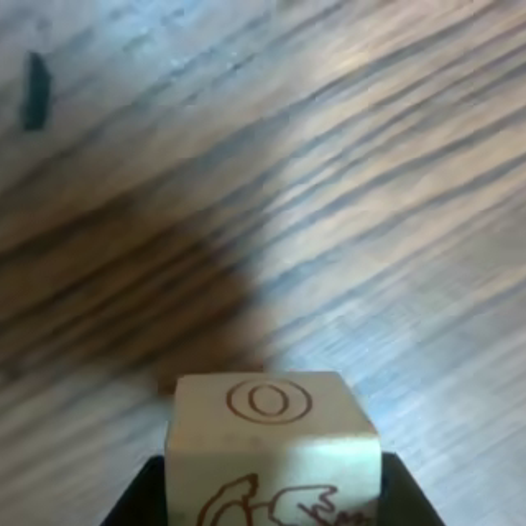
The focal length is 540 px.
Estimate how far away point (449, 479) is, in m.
0.143
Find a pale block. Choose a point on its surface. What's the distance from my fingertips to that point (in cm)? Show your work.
Where the fingertips would meet: at (259, 486), depth ≈ 9.5 cm
Pale block: at (272, 462), depth ≈ 7.3 cm
Forward = object depth − fingertip depth = 7.3 − 9.5 = -2.2 cm
Right of the fingertips ≈ 0.2 cm
Down from the fingertips ≈ -1.1 cm
Straight-line distance = √(forward² + right² + down²) = √((-2.2)² + 0.2² + (-1.1)²) = 2.5 cm
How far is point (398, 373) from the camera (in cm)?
13.0
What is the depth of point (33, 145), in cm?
9.9
